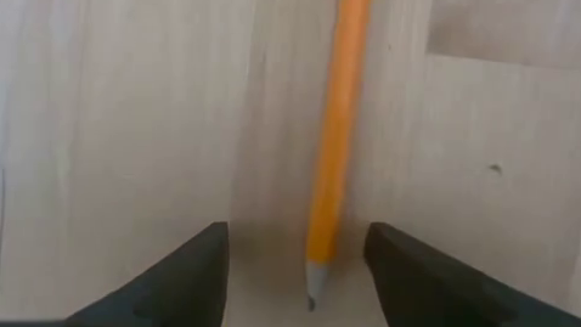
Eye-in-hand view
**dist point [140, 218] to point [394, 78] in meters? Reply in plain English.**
It's about 0.071 meters.

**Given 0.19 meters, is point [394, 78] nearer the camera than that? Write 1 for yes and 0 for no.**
1

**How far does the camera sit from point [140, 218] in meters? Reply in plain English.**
It's roughly 0.096 meters from the lens.

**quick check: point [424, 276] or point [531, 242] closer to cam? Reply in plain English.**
point [424, 276]

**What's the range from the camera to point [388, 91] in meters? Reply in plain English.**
Looks like 0.097 meters.

